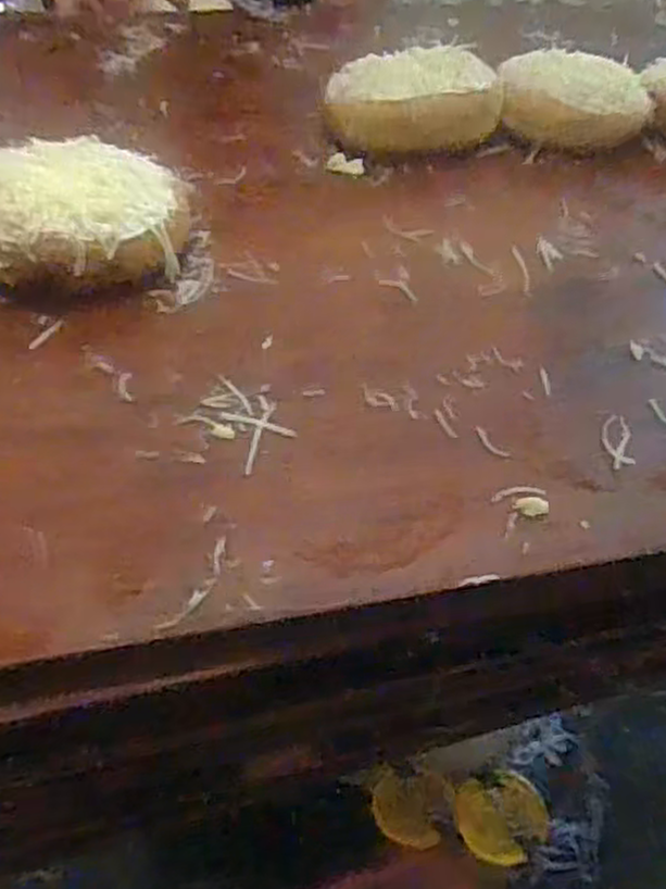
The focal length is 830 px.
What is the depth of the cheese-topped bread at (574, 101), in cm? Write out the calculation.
Opposite edges: (502, 93), (652, 110)
Actual span ≈ 9.3 cm
Span in pixels = √((652 - 502)² + (110 - 93)²) = 151 px
Depth = focal length · actual span / span in pixels = 830 · 9.3 / 151 = 51.1 cm
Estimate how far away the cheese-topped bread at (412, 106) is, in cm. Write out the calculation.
Opposite edges: (322, 104), (502, 95)
Actual span ≈ 10.6 cm
Span in pixels = √((502 - 322)² + (104 - 95)²) = 180 px
Depth = focal length · actual span / span in pixels = 830 · 10.6 / 180 = 48.9 cm
